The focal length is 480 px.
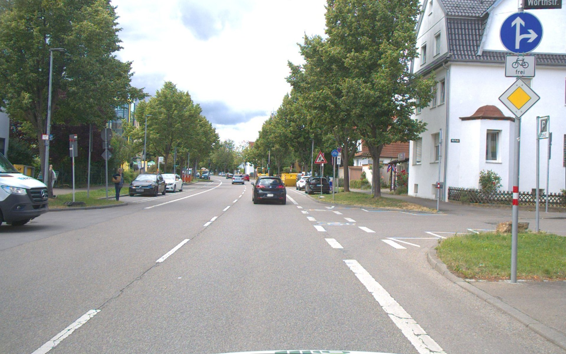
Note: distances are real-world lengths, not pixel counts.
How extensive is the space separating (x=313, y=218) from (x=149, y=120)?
33.9 meters

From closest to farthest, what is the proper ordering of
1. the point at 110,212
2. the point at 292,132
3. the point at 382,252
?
the point at 382,252 < the point at 110,212 < the point at 292,132

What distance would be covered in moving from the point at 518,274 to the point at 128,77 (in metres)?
17.9

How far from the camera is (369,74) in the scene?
2671cm

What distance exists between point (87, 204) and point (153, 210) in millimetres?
2964

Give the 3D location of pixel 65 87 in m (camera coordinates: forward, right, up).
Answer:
(21.13, -9.88, 3.67)

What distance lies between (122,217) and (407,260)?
11.0m

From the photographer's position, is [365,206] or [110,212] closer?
[110,212]

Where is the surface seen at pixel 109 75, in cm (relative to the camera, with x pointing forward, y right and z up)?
(2131, -796, 418)

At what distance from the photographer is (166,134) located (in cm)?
4744

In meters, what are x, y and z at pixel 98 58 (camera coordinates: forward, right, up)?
(22.35, -8.86, 5.17)

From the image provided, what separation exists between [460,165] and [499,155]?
212 centimetres

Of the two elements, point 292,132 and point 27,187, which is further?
point 292,132

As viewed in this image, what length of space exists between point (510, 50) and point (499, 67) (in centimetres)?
2193

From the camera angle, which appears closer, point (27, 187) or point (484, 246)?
point (484, 246)

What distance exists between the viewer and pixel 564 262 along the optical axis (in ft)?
27.2

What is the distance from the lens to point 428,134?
98.6 feet

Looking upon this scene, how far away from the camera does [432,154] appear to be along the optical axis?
2952 cm

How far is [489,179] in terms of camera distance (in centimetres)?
2489

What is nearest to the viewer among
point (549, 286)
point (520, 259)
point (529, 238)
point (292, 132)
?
point (549, 286)

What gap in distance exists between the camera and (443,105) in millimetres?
27694

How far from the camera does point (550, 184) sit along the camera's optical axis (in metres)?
26.9

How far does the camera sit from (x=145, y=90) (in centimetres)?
2115
